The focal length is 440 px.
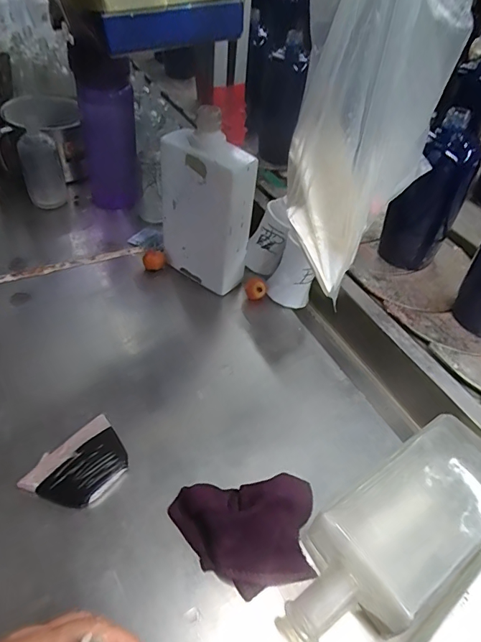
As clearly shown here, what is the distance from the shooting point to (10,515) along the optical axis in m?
0.35

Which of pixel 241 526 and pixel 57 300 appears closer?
pixel 241 526

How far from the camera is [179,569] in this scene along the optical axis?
0.33 m

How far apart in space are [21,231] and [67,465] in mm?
512

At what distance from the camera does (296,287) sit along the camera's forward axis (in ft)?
1.79

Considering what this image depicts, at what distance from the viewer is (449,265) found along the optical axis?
0.60 m

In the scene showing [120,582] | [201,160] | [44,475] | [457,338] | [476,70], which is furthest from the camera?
[476,70]

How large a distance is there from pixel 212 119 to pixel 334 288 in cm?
22.2

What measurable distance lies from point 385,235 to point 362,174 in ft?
0.86

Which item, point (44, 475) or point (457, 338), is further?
point (457, 338)

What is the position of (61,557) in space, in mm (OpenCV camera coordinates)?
(-135, 178, 328)

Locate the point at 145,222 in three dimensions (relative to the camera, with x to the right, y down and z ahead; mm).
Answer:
(-143, -147, 655)

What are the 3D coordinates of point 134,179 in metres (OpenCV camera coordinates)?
(-0.159, -0.212, 0.653)

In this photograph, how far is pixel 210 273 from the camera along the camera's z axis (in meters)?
0.55

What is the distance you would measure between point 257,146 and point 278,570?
2.292 ft

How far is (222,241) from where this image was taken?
50.8 centimetres

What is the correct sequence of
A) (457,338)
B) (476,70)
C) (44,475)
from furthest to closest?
(476,70)
(457,338)
(44,475)

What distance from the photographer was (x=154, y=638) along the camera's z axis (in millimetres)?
299

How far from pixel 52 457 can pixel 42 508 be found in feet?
0.13

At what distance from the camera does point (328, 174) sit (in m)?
0.31

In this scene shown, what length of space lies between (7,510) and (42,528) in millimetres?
34

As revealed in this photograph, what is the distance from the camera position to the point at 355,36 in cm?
26.5
